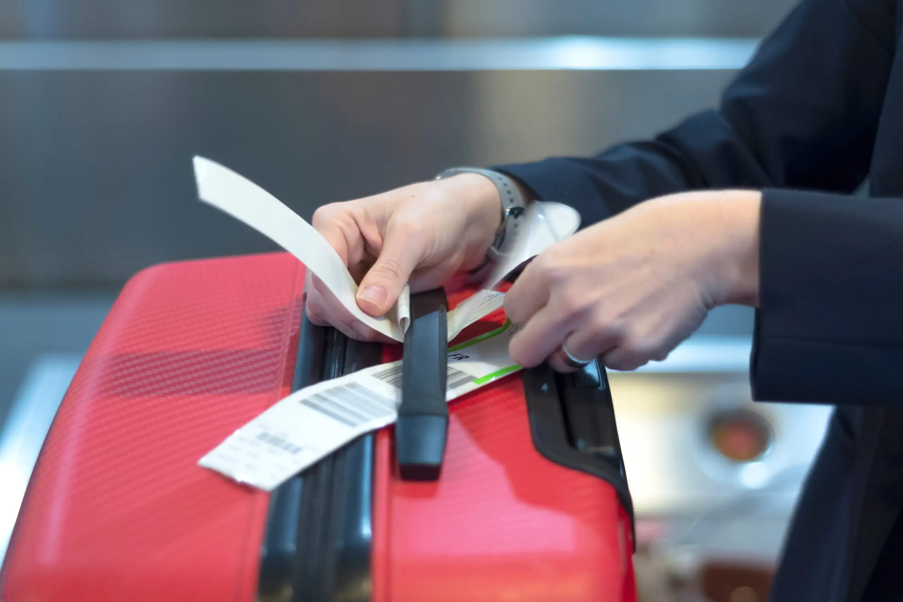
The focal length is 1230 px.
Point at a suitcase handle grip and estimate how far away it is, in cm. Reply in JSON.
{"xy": [423, 389], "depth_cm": 82.3}
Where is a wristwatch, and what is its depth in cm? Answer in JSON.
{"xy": [508, 208], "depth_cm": 100.4}
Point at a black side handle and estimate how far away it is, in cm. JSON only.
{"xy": [578, 424], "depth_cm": 84.4}
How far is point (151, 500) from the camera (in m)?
0.763
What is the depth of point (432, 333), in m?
0.883
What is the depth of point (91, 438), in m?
0.816
